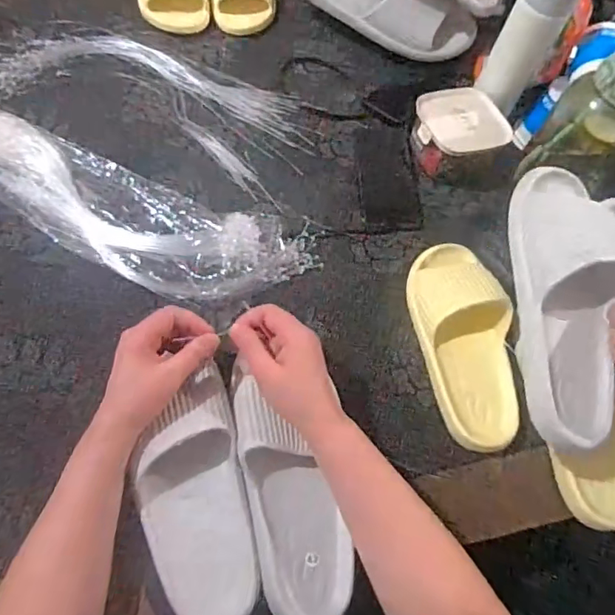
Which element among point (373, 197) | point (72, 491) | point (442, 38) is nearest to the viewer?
point (72, 491)

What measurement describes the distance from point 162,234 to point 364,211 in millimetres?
254

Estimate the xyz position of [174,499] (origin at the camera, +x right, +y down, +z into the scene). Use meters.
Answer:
(-0.123, 0.176, 0.488)

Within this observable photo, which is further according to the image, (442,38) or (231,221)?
(442,38)

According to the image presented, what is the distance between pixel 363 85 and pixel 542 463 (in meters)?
0.558

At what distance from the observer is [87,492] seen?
0.420m

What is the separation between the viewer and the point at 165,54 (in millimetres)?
750

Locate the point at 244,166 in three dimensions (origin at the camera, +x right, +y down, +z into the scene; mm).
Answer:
(-83, -185, 686)

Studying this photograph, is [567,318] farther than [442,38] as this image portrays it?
No

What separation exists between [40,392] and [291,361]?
10.25 inches

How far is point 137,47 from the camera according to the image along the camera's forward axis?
2.430 ft

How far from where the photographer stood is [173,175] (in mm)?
668

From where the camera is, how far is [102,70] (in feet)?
2.336

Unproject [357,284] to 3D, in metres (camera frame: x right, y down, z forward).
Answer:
(0.059, -0.027, 0.632)

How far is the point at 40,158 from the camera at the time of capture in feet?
2.060

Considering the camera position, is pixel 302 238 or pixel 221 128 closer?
pixel 302 238

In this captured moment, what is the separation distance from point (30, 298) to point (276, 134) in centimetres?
37.6

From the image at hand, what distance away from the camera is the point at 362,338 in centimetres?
60.2

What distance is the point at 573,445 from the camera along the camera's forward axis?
0.475m

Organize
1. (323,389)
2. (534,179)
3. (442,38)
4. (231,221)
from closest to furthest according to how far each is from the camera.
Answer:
(323,389) < (534,179) < (231,221) < (442,38)

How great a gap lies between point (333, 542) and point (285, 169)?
44.8cm

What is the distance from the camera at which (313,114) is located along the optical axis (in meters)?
0.744

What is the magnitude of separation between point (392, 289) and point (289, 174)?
20.4cm
